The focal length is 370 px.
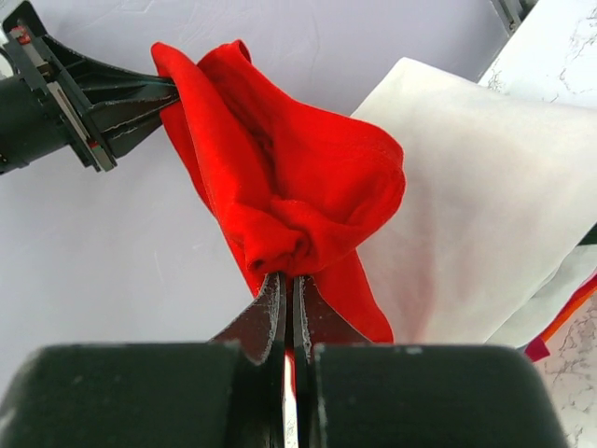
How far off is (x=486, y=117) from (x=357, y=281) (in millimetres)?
182

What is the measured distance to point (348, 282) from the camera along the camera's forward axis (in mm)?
175

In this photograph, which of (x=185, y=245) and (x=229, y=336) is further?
(x=185, y=245)

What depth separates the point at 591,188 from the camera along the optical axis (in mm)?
201

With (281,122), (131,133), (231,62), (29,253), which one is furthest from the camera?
(29,253)

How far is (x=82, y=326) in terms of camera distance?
447 millimetres

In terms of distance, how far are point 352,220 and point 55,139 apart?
23.9 cm

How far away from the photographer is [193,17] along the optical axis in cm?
36.1

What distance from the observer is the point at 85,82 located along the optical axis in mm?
279

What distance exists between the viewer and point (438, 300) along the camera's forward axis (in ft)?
0.757

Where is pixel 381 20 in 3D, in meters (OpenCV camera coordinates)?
(0.103, -0.251, 0.443)

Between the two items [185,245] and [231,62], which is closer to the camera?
[231,62]

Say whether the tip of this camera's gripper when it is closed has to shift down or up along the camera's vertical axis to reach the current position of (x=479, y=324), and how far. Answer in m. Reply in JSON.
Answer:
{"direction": "down", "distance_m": 0.038}

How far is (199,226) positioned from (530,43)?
1.518 ft

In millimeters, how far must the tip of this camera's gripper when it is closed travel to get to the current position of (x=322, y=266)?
15

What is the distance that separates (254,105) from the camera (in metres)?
0.221

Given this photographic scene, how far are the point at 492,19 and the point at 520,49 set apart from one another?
97mm

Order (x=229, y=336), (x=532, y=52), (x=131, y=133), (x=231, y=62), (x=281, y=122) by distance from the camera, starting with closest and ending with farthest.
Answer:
1. (x=229, y=336)
2. (x=281, y=122)
3. (x=231, y=62)
4. (x=131, y=133)
5. (x=532, y=52)

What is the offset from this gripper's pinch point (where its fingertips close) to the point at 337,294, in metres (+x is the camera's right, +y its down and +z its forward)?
(0.021, 0.011, 0.019)

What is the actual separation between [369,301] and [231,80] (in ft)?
0.519

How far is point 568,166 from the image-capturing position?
0.215 meters

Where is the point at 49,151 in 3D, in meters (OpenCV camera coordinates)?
(-0.189, -0.056, 0.276)

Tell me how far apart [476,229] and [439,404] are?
233 millimetres

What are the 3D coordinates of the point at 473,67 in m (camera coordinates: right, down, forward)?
(0.259, -0.230, 0.530)

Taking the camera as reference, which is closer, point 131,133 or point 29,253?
point 131,133

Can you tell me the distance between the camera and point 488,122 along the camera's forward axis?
0.269m

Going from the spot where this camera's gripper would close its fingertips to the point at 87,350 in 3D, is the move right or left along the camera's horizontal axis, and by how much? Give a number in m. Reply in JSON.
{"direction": "left", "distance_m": 0.018}
